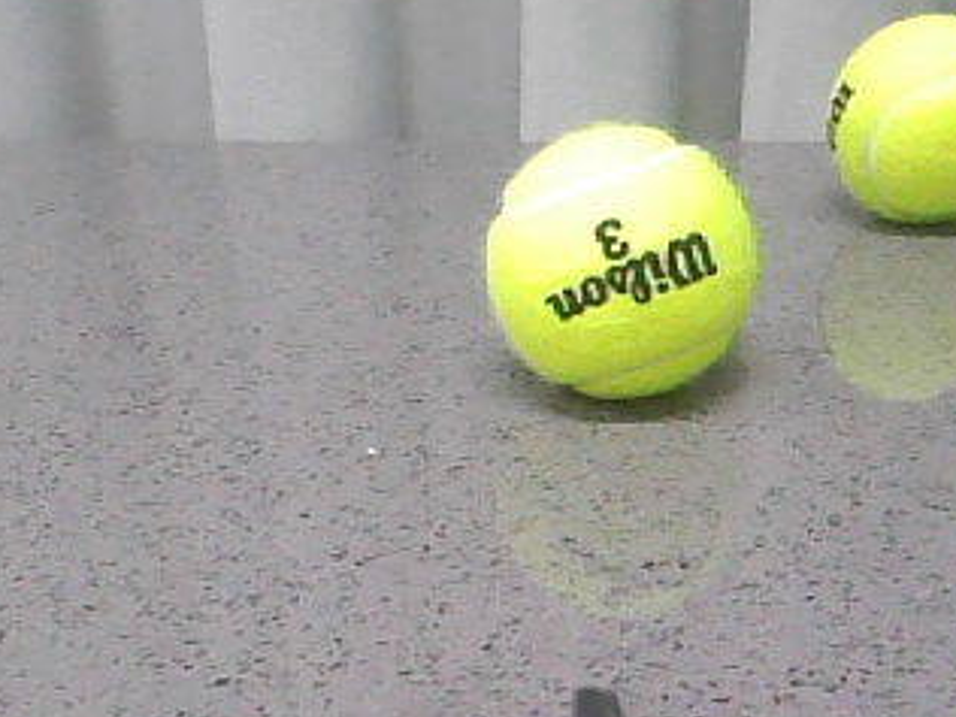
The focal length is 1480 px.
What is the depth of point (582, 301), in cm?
36.0
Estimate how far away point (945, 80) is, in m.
0.491
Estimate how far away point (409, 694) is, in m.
0.272
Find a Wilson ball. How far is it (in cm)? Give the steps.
Pixel: (624, 261)
Endpoints: (485, 260), (757, 260)
Size in pixels = 757 - 485 = 272 px
Physical size ≈ 6.9 cm
Depth = focal length · physical size / size in pixels = 1480 · 6.9 / 272 = 37.5 cm
